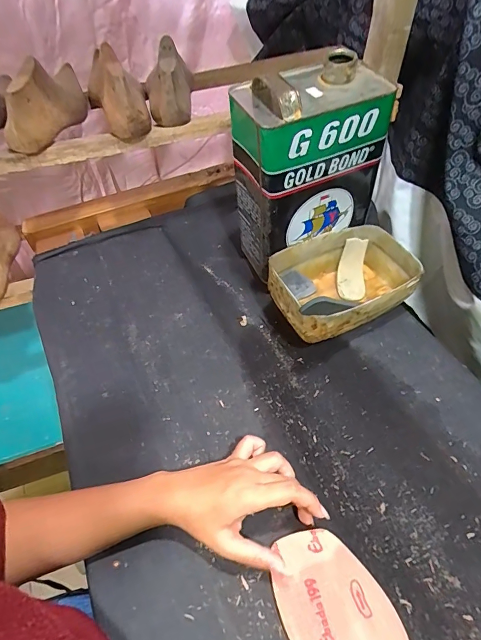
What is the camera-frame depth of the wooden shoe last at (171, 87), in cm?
50.3
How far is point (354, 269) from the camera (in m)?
0.546
